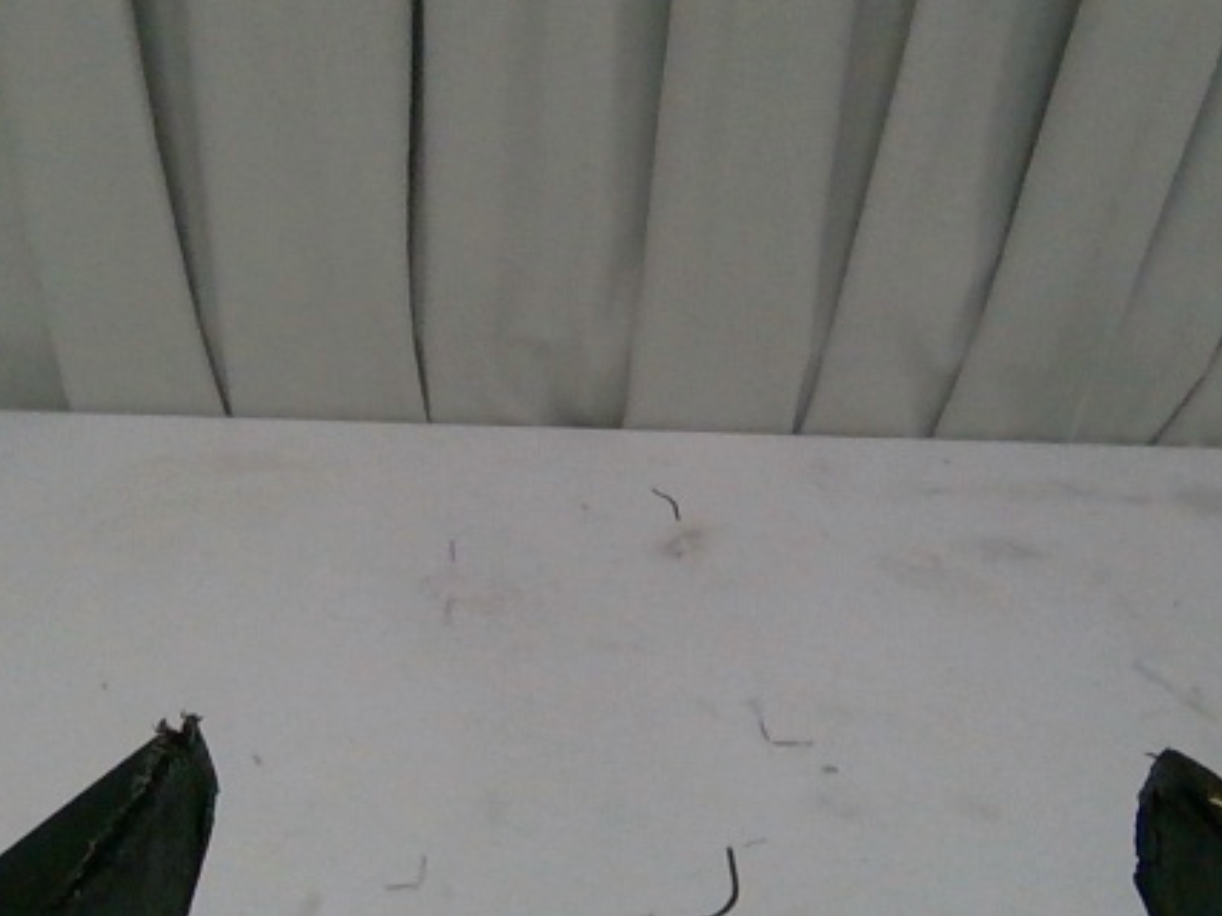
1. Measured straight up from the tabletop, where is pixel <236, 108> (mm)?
194 millimetres.
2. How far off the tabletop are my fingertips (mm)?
258 millimetres.
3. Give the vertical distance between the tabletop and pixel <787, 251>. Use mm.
128 millimetres.
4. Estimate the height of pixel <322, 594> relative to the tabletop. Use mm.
0 millimetres.
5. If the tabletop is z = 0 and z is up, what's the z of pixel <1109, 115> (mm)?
209 millimetres.
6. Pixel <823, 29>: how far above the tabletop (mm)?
243 millimetres.
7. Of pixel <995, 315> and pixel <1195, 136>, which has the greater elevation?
Pixel <1195, 136>.
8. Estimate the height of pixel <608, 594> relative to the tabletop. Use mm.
0 millimetres.
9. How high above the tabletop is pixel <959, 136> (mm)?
193 millimetres.
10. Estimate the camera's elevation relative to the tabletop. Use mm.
328 millimetres.
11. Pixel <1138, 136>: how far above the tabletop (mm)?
199 millimetres.
